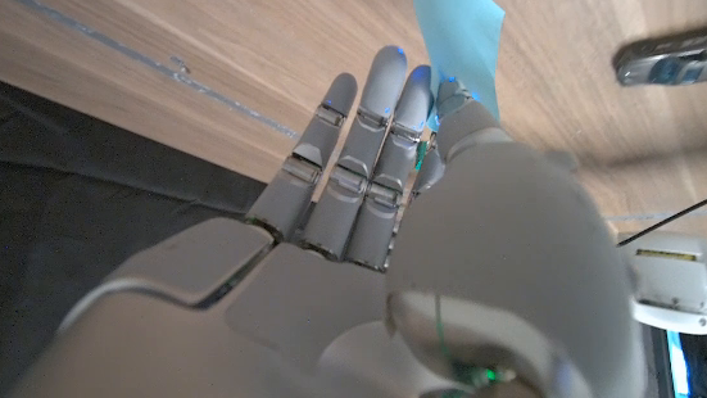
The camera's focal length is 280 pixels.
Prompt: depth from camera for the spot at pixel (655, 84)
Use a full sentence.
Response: The scene depth at the spot at pixel (655, 84) is 18.9 centimeters.

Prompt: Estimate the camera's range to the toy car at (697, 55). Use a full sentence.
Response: The z-distance from the camera to the toy car at (697, 55) is 16.5 centimeters.

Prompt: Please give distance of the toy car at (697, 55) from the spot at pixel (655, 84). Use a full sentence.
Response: In the real scene, the toy car at (697, 55) and the spot at pixel (655, 84) are separated by 2.5 centimeters, point to point.

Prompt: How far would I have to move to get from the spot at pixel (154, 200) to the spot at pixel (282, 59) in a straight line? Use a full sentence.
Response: The distance of the spot at pixel (154, 200) from the spot at pixel (282, 59) is about 40.8 centimeters.

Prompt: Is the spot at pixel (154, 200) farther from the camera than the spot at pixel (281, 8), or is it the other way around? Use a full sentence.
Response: Of the two, the spot at pixel (154, 200) and the spot at pixel (281, 8), the farther is the spot at pixel (154, 200).

